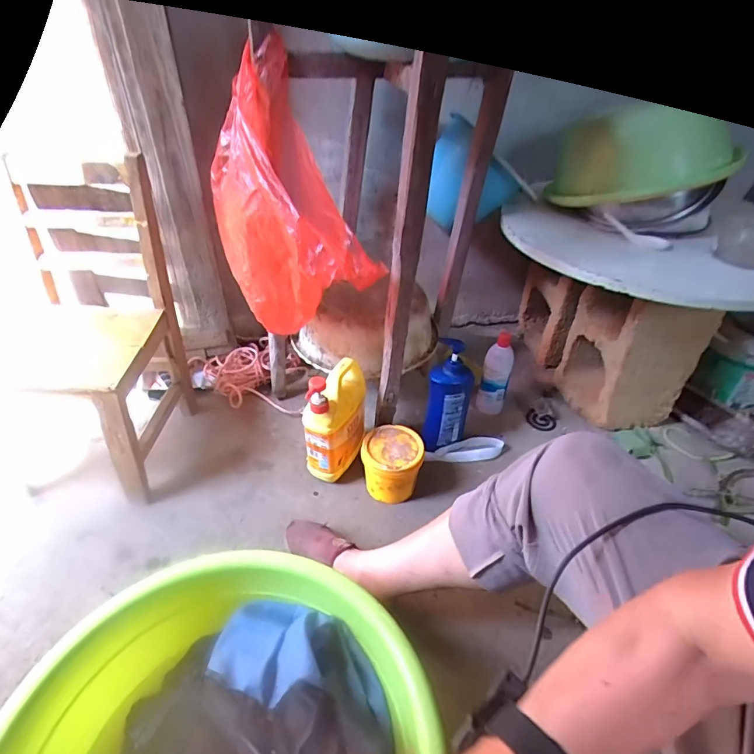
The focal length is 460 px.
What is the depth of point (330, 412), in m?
0.833
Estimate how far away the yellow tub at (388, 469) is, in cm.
86.4
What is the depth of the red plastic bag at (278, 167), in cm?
72.5
